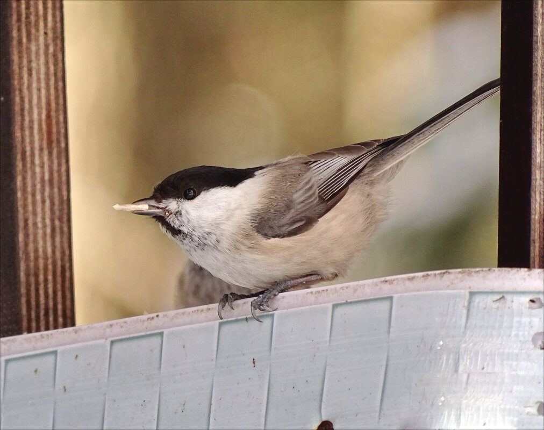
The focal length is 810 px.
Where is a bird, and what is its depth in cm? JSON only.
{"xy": [287, 211], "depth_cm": 24.3}
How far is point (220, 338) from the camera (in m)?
0.216
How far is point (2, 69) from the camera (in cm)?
22.2
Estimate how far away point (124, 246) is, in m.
0.247
